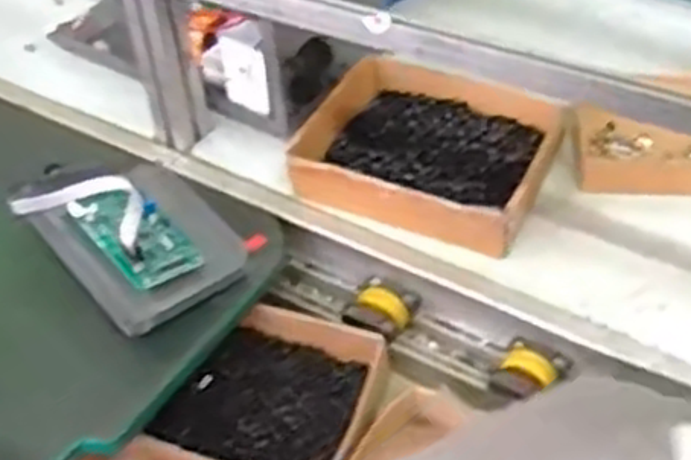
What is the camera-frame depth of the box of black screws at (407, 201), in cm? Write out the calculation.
Edge pixels: (304, 122), (539, 191)
Real size parallel to the image plane ≈ 23.9 cm
Size in pixels = √((539 - 304)² + (191 - 122)²) = 245 px
Focal length ≈ 990 px
Distance from the camera = focal length · real size / size in pixels = 990 · 23.9 / 245 = 96.6 cm
